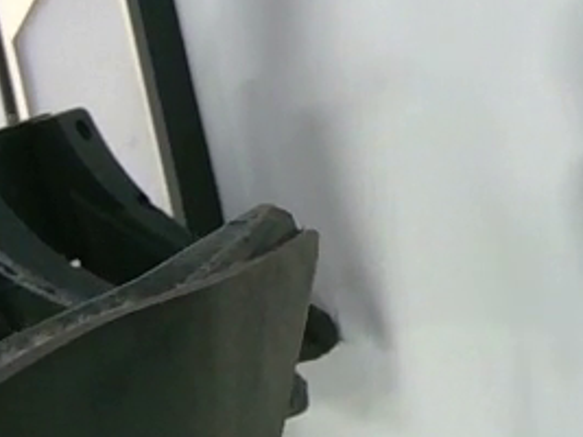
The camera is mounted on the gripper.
<question>Straight-line distance, the point at column 186, row 184 to the point at column 429, row 335?
A: 341 mm
B: 38 mm
C: 80 mm
D: 165 mm</question>
<answer>D</answer>
<question>How do the point at column 38, row 300 and the point at column 522, row 232 compare, which is closer to the camera?
A: the point at column 522, row 232
B: the point at column 38, row 300</question>
<answer>A</answer>
<question>Which would the camera see as farther away: the point at column 346, row 414 or the point at column 186, row 184?
A: the point at column 346, row 414
B: the point at column 186, row 184</question>
<answer>B</answer>
